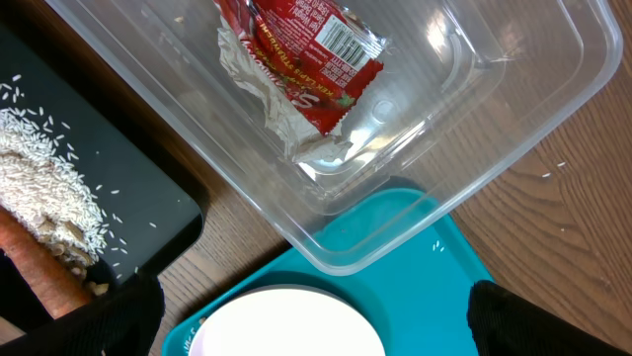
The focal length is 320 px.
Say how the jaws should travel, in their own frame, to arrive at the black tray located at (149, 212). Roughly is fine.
left by 0.14 m / down by 0.07 m / forward by 0.16 m
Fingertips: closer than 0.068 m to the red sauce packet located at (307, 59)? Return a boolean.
false
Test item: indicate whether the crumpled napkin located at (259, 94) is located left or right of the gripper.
left
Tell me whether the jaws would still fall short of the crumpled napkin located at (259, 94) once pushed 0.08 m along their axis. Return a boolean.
true
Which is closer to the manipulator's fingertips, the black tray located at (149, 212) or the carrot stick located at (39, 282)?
the black tray
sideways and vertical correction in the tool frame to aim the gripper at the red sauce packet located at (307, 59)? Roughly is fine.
left by 0.01 m / up by 0.05 m
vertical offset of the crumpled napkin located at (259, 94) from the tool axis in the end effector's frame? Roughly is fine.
up by 0.03 m
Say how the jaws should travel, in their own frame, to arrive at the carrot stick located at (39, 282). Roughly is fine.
left by 0.22 m / down by 0.12 m / forward by 0.12 m
